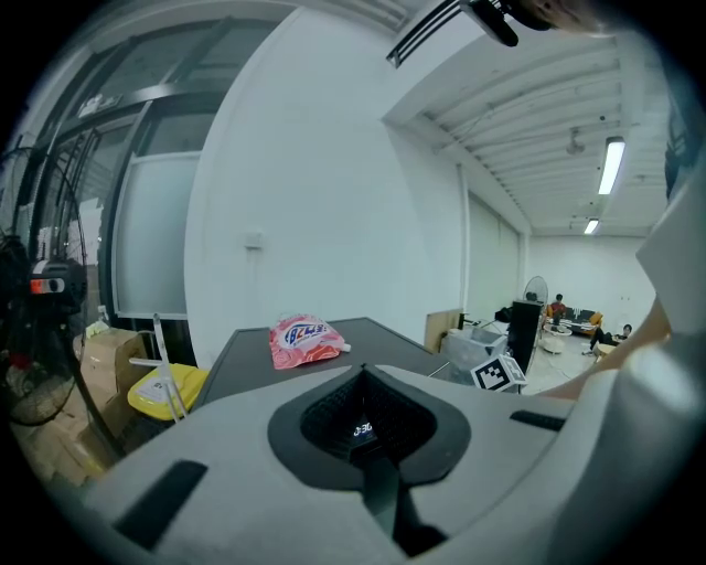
Depth-wise, how much farther is point 478,353 than point 233,352?
(a) 439 mm (b) 750 mm
(b)
Depth-wise, how much farther is point 460,296 than point 248,263?
(a) 1485 mm (b) 895 mm (c) 539 mm
(b)
Depth-wise, how much farther is point 451,327 than point 216,295?
(a) 3885 mm (b) 832 mm (c) 1798 mm
(b)
Point 226,248 is less than 500 mm from camera, true?
(a) No (b) Yes
(a)
Give the 3D distance separating point 248,263 and point 460,296.
(a) 1944 mm (b) 4110 mm
(a)
